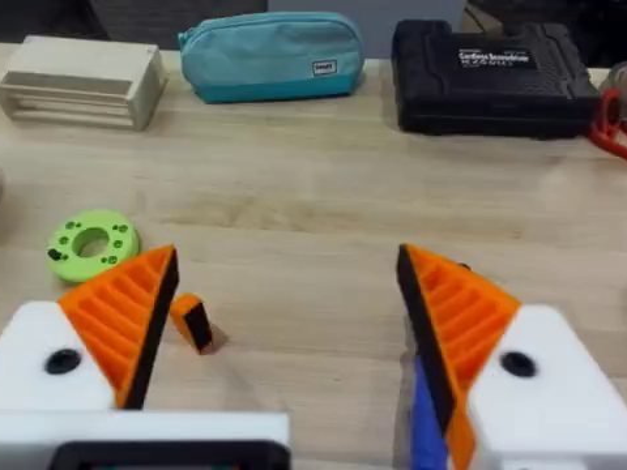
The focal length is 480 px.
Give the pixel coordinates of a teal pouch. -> [272, 55]
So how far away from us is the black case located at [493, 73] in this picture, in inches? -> 23.0in
